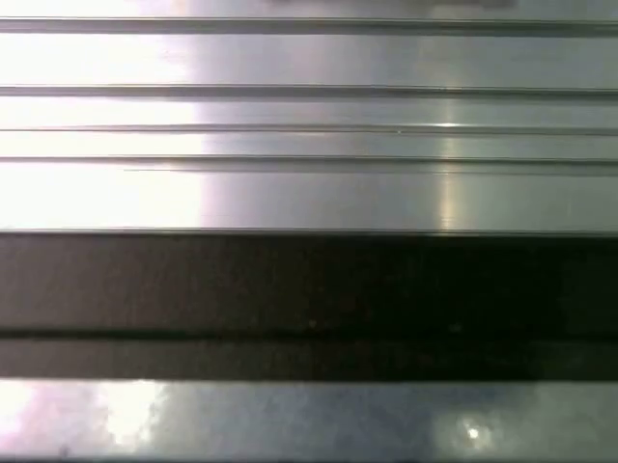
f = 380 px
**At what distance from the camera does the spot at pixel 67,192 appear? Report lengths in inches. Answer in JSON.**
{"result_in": 8.1}

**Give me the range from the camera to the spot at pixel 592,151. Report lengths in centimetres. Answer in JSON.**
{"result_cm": 20.6}

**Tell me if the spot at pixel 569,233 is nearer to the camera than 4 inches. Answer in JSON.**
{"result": false}

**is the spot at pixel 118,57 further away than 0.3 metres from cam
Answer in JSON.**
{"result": false}

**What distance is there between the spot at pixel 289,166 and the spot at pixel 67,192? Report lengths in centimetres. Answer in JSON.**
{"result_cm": 12.2}

